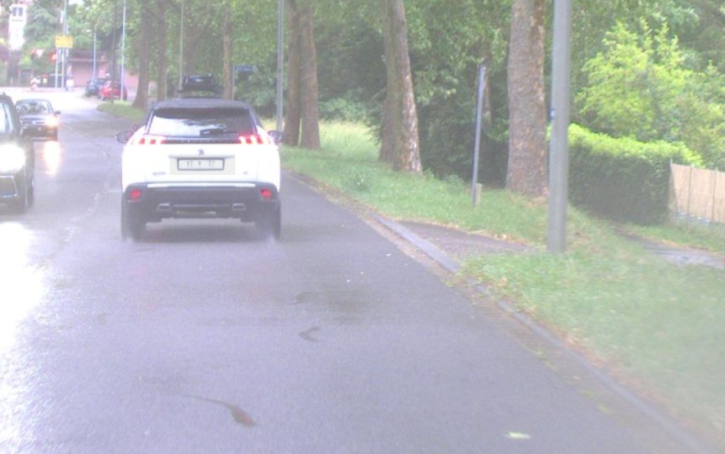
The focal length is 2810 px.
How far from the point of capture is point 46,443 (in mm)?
12574

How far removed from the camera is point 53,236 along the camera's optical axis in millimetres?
30819

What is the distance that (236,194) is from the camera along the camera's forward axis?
2964 centimetres

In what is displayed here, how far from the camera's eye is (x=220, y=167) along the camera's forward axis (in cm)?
2973

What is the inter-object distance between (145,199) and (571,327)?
38.5ft

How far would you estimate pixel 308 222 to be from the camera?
29.6 m

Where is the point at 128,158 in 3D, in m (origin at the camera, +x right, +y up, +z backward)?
(-2.49, 0.73, -29.85)

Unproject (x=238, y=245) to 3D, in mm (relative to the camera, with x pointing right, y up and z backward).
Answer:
(-1293, -188, -29302)

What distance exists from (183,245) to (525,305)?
9.39 m

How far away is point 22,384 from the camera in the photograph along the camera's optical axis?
603 inches

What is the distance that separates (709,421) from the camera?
43.2ft

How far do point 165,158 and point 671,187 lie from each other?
34511 millimetres

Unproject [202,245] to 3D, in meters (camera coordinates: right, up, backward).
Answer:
(-1.69, -0.19, -29.53)

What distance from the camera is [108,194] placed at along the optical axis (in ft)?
97.7

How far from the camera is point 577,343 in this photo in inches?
682

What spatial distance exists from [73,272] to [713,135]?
163 feet
